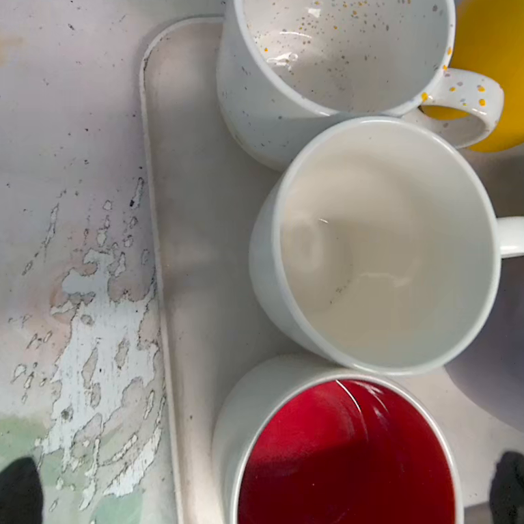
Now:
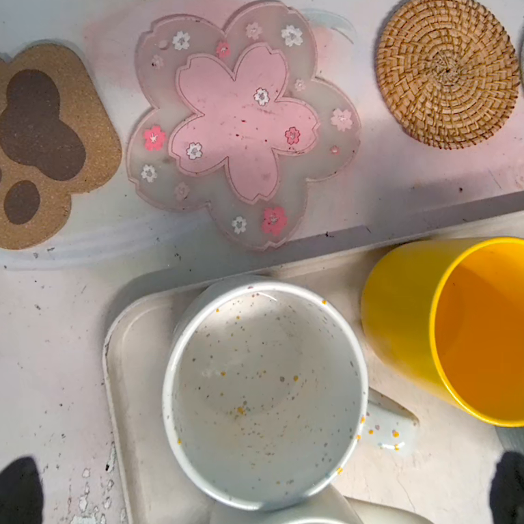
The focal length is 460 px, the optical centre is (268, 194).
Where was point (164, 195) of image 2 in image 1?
out of view
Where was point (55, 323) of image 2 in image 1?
[90, 45]
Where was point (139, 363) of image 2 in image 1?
[176, 98]
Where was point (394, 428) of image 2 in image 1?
[478, 85]
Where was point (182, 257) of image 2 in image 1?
hidden
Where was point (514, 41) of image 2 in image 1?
out of view
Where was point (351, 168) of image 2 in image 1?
out of view
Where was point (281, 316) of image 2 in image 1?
[332, 70]
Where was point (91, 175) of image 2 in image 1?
out of view
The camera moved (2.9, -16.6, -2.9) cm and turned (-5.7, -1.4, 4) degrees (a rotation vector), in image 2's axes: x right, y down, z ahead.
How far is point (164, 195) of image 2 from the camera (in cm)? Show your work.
Same point in image 1: out of view, so can't triangulate
Estimated depth: about 29.1 cm
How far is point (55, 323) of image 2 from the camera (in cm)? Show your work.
Same point in image 1: (90, 45)
Lens distortion: small, but non-square pixels can throw off triangulation
Estimated depth: about 27.6 cm
